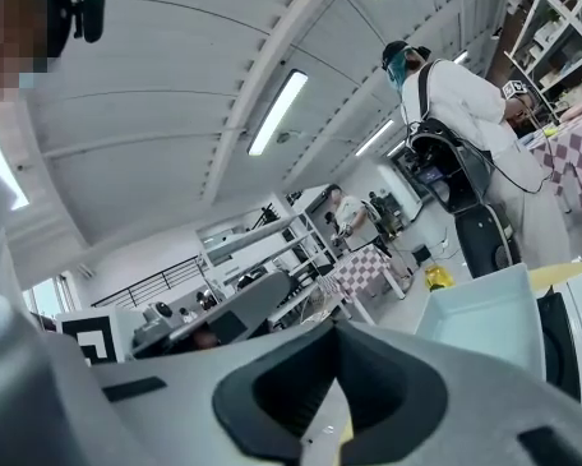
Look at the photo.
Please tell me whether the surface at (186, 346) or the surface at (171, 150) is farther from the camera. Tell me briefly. The surface at (171, 150) is more distant.
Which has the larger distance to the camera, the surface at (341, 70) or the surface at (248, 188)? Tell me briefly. The surface at (248, 188) is more distant.
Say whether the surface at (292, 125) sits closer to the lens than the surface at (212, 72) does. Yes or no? no
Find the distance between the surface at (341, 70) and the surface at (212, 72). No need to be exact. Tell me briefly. The distance is about 1.8 m.
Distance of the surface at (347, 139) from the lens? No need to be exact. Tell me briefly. I'd say 4.1 m.
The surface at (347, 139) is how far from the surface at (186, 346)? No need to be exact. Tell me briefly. It's about 4.8 m.
